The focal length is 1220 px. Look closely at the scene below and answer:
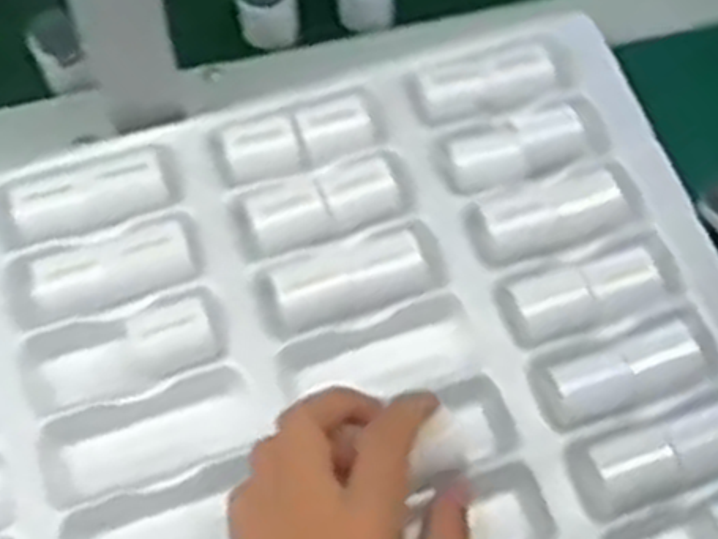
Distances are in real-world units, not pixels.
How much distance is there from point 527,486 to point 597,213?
14.3 centimetres

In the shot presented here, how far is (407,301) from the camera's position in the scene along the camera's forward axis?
0.585 m

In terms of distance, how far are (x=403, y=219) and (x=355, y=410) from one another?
0.371 feet

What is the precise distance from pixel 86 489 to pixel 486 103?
272mm

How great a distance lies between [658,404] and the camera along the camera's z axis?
0.559 meters

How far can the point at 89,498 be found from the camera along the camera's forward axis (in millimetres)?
555

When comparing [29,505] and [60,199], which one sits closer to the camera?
[29,505]

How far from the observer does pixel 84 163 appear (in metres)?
0.616

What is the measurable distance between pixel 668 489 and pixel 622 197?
0.152 m

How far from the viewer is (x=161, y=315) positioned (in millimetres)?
576

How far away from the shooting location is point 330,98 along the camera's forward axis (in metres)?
0.627

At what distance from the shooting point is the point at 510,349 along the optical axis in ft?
1.885

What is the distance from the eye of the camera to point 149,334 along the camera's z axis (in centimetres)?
57.3

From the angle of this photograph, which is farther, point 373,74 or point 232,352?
point 373,74

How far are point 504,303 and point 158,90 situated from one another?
0.208 meters

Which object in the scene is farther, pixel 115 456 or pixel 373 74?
pixel 373 74

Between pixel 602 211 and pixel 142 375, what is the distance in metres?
0.236

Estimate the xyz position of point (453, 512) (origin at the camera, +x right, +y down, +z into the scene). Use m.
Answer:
(0.041, 0.104, 0.525)

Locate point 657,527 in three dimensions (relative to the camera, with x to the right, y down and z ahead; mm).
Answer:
(133, 115, 540)

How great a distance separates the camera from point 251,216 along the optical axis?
1.981 ft

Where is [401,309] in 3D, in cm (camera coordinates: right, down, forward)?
(2.1, 1.9, 58.5)
